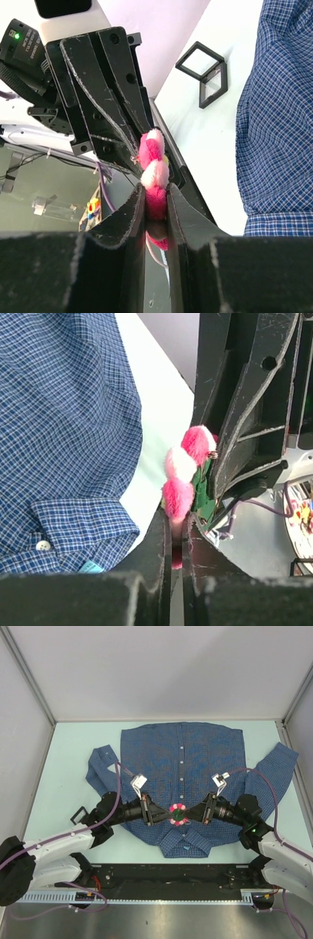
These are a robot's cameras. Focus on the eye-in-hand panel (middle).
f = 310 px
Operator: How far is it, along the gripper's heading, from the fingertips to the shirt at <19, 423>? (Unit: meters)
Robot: 0.152 m
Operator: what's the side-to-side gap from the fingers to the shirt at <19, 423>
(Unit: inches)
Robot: Left: 6.0 in
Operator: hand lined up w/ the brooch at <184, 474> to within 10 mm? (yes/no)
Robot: No
